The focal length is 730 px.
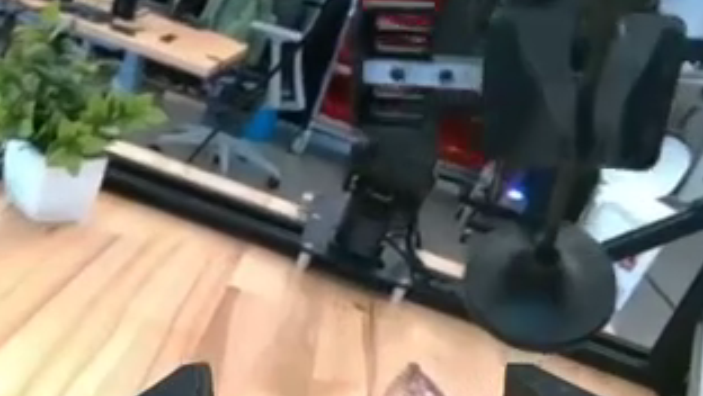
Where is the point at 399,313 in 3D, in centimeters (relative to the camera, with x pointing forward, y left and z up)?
(75.1, -4.9, -12.1)

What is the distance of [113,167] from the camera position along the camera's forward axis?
32.05 inches

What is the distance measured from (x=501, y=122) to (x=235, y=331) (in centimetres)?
35.9

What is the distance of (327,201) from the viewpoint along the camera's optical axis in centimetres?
88.8

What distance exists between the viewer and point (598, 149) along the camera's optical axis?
0.254 metres

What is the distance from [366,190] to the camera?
776 mm

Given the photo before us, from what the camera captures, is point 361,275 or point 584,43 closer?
point 584,43

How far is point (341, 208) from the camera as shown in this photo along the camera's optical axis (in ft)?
2.893

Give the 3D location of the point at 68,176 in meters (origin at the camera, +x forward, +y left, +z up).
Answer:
(0.630, 0.249, 0.019)

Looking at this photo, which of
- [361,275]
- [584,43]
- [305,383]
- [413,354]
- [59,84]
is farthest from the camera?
[361,275]

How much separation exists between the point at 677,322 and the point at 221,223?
1.650 ft

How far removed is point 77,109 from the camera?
2.051 ft

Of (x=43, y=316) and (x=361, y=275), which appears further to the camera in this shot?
(x=361, y=275)

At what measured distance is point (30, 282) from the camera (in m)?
0.545

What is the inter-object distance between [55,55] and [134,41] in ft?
4.831

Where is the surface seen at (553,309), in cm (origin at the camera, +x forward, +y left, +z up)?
(32.7, -8.9, -5.0)

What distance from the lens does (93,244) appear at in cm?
64.6

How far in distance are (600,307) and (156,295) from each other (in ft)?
1.273

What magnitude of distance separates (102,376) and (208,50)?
6.194ft

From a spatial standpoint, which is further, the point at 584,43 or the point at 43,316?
the point at 43,316

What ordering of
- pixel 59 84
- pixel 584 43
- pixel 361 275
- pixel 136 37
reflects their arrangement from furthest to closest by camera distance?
pixel 136 37 > pixel 361 275 > pixel 59 84 > pixel 584 43

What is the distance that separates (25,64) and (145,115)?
0.353 ft

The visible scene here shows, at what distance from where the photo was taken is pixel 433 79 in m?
0.319
